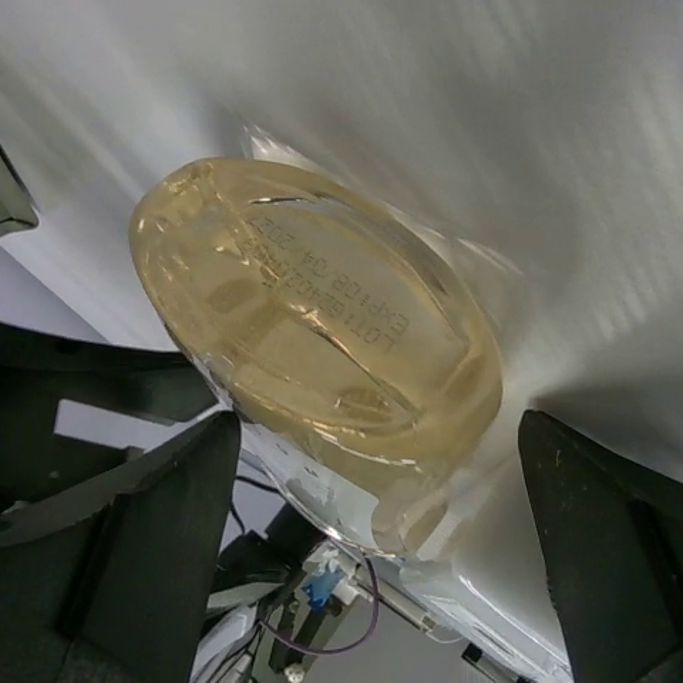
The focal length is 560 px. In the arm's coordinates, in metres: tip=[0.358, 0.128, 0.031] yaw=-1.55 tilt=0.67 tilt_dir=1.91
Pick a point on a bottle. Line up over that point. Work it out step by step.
Bottle: at (318, 313)
Spot straight below the gripper: (433, 351)
Offset right in the image: about -0.009 m
Offset up in the image: about 0.052 m
Image right, in the arm's axes = (cos(yaw), sin(yaw)) = (cos(-1.55), sin(-1.55)) = (0.021, -1.000)
Image up, in the arm's axes = (-sin(yaw), cos(yaw)) = (1.000, 0.021)
Move = offset right * image right + offset up * image up = -0.009 * (0.021, -1.000) + 0.052 * (1.000, 0.021) = (0.052, 0.010) m
New position = tip + move = (0.358, 0.128) + (0.052, 0.010) = (0.410, 0.138) m
Distance to move = sqrt(0.052^2 + 0.010^2) = 0.053 m
Lined up to begin with (within 0.02 m)? 0.053 >= 0.02, so no
